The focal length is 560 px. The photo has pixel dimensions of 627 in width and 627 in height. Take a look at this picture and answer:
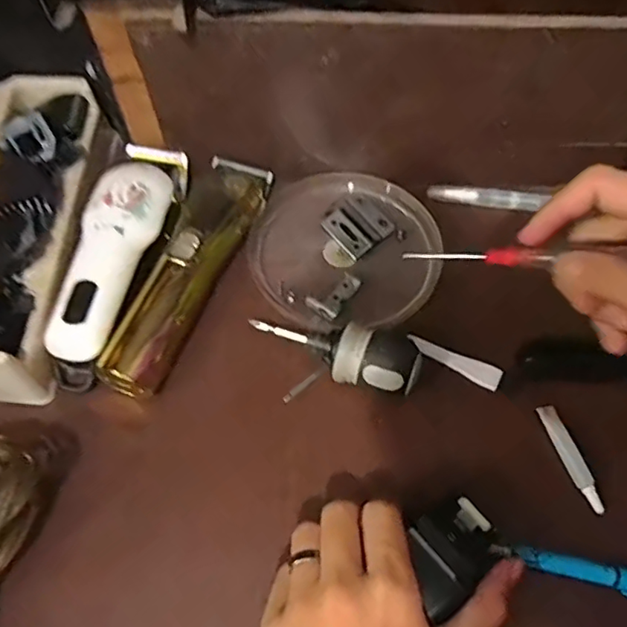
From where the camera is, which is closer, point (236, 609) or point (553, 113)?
point (236, 609)

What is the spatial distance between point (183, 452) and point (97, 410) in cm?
6.3

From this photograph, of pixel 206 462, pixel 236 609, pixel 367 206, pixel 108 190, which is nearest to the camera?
pixel 236 609

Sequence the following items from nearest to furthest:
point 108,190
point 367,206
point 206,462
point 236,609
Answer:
point 236,609 → point 206,462 → point 108,190 → point 367,206

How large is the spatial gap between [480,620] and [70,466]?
0.790 feet

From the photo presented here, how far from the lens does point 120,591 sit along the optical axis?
290mm

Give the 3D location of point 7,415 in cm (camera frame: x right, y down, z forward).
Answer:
(-18.7, 6.3, 34.7)

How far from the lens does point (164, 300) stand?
356 mm

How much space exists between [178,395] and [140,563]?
10.1 centimetres

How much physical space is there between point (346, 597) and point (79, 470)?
0.183 m

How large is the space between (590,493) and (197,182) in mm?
336

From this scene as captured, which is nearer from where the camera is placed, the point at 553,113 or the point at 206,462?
the point at 206,462

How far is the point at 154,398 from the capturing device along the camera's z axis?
0.352 metres

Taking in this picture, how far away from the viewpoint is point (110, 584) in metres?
0.292

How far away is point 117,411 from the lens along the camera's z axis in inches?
13.79

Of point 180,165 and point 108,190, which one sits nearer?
point 108,190

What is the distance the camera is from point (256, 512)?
326 mm

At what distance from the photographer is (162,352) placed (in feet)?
1.164

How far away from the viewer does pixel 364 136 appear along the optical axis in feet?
1.354

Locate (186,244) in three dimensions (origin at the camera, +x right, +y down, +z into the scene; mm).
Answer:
(-81, -43, 366)

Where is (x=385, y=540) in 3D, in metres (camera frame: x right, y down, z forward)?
(0.033, 0.105, 0.254)

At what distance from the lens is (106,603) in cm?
28.7

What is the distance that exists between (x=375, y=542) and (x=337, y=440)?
97 mm
